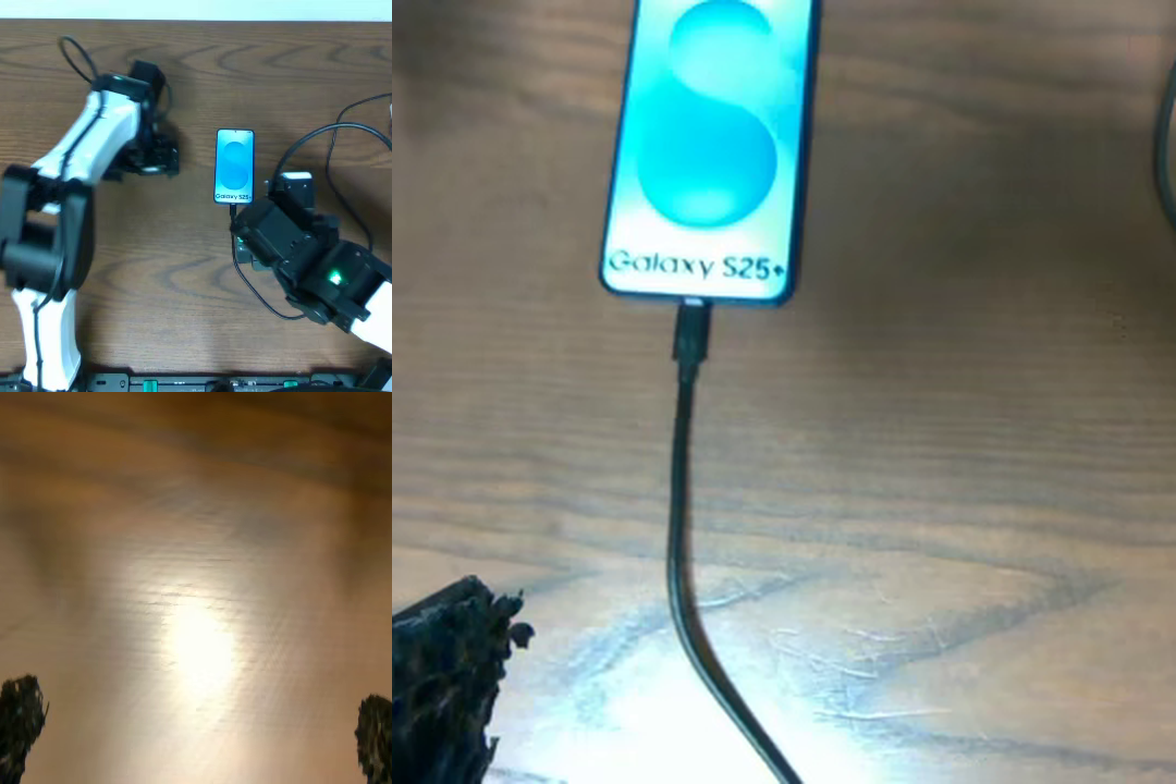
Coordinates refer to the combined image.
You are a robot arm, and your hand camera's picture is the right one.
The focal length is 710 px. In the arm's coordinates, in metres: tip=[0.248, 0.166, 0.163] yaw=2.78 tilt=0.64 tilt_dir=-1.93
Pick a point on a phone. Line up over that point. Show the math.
Phone: at (704, 142)
Where the gripper would land: (842, 582)
Offset right in the image ≈ -0.056 m
Offset up in the image ≈ 0.167 m
Image right, in the arm's axes = (cos(yaw), sin(yaw)) = (cos(2.78), sin(2.78)) = (-0.935, 0.354)
Image up, in the arm's axes = (-sin(yaw), cos(yaw)) = (-0.354, -0.935)
Move = offset right × image right + offset up × image up = -0.056 × (-0.935, 0.354) + 0.167 × (-0.354, -0.935) = (-0.007, -0.176) m
Goal = tip + move = (0.248, 0.166) + (-0.007, -0.176) = (0.241, -0.010) m
Length of the move = √((-0.007)² + (-0.176)²) = 0.176 m
Already lined up (within 0.02 m)? 0.176 ≥ 0.02, so no
